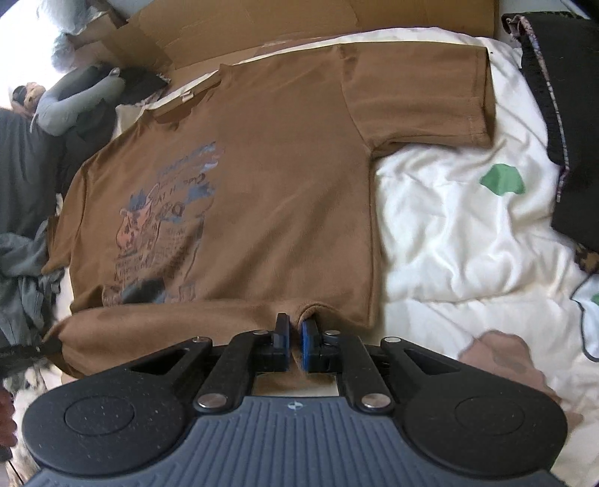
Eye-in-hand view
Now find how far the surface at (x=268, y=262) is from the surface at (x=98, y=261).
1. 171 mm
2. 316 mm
2
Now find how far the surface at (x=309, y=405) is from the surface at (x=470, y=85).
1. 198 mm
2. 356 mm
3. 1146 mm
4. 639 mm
2
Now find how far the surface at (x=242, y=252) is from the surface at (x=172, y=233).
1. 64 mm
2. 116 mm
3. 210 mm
2
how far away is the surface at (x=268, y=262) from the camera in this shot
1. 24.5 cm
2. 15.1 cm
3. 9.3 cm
1
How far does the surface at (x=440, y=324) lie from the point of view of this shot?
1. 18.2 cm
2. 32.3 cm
1
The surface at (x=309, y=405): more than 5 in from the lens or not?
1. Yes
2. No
2
